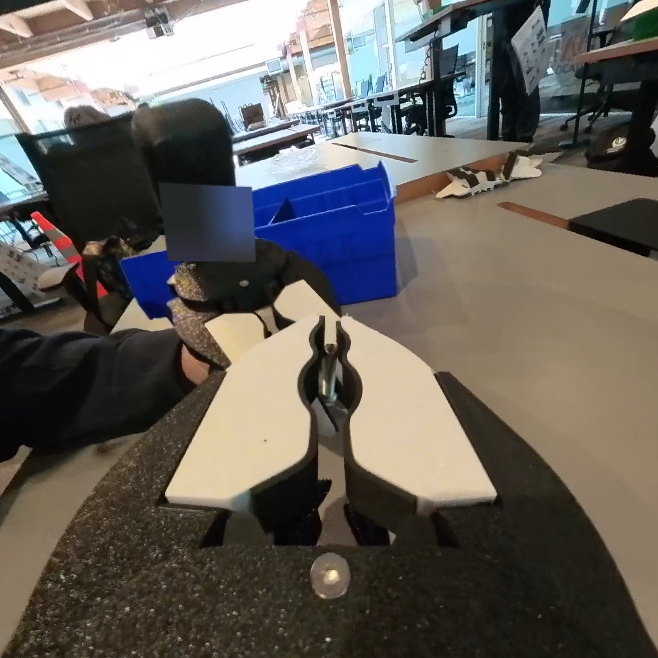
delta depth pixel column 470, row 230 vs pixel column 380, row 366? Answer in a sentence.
Pixel column 470, row 230 is more remote from the camera than pixel column 380, row 366 by 35.7 cm.

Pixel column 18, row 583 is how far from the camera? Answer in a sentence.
The camera is separated from pixel column 18, row 583 by 19.1 cm.

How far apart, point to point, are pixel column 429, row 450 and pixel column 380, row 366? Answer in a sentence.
distance from pixel column 429, row 450 to pixel column 380, row 366 is roughly 3.0 cm

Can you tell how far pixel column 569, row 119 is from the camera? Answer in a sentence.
In this image, the depth of pixel column 569, row 119 is roughly 378.4 cm.

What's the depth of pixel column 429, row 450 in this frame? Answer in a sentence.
The distance from the camera to pixel column 429, row 450 comes out to 7.1 cm.

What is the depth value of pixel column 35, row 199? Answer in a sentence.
Pixel column 35, row 199 sits 279.4 cm from the camera.

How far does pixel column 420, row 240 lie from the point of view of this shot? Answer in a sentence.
The range from the camera to pixel column 420, row 240 is 46.6 cm.

